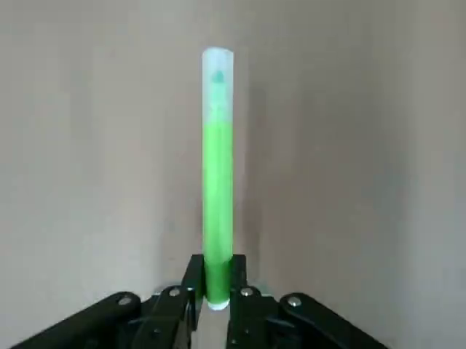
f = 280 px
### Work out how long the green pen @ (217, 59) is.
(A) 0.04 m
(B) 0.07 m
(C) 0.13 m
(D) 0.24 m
(C)

